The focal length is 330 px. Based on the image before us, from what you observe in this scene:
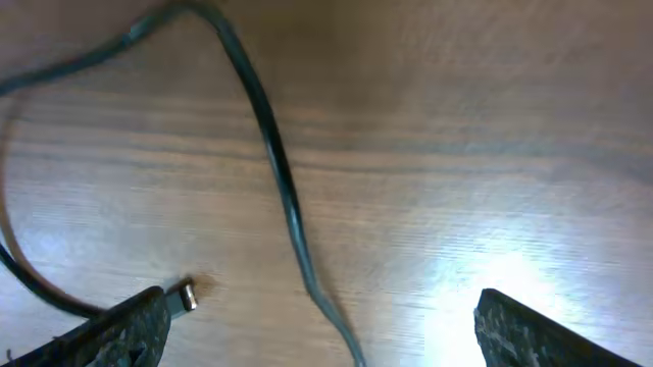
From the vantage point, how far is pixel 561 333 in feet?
0.21

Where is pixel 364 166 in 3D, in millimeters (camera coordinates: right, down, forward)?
(20, -8, 159)

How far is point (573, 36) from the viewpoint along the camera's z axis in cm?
13.2

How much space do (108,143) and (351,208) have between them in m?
0.13

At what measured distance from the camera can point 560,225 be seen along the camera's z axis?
0.15 meters

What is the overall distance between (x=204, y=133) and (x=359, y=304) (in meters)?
0.12

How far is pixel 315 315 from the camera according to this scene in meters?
0.19

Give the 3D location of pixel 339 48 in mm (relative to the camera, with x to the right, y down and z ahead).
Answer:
(7, -59, 146)

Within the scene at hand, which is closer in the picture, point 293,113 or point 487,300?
point 487,300

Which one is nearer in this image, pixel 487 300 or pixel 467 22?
pixel 487 300

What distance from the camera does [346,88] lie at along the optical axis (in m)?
0.15

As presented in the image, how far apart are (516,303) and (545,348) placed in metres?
0.01

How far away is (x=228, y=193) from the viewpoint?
6.80 inches

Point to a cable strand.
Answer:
(281,174)

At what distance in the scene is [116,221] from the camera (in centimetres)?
18.7

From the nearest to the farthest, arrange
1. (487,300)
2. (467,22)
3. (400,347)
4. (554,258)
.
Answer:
(487,300) → (467,22) → (554,258) → (400,347)

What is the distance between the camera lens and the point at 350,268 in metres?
0.17

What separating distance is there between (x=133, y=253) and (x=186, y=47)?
4.75 inches
